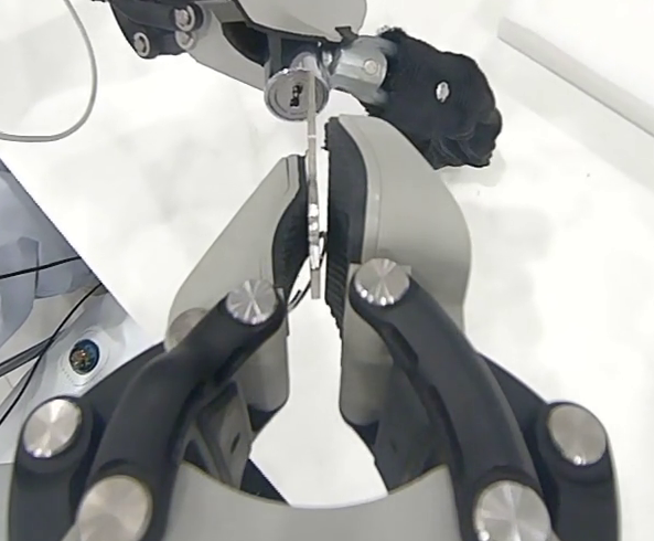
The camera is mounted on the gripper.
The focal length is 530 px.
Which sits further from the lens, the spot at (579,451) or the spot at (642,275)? The spot at (642,275)
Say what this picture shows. A grey and black robot gripper holds a thin, flat, key-like metal piece up to a round metal lock, with another robot arm's gripper partly visible at the top, over a white surface.
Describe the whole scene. Two grey and black jaws reach up from the bottom of the view around a thin metal piece that meets a round metal lock near the top. Part of another gripper and a dark, fuzzy-looking object are beside the lock. Below is a bright white surface, with cables and a pale device with a round lens-like part off to the left.
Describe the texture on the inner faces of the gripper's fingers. Black and finely ridged
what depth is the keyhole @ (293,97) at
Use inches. Approximately 6.1 inches
